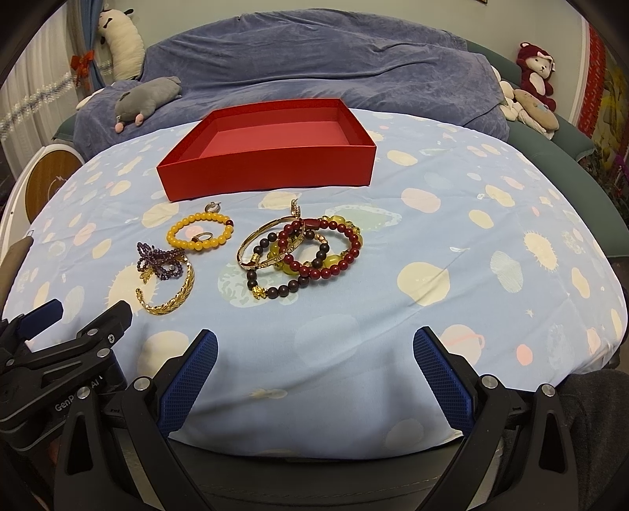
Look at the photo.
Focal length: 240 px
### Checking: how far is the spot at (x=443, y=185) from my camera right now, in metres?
The depth is 0.272 m.

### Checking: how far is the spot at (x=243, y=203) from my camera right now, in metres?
The depth is 0.244 m.

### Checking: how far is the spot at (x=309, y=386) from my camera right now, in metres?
The depth is 0.133 m.

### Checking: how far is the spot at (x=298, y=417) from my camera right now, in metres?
The depth is 0.121 m.

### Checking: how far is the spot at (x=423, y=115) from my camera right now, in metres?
The depth is 0.810 m.

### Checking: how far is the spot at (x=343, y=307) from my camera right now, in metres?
The depth is 0.168 m.

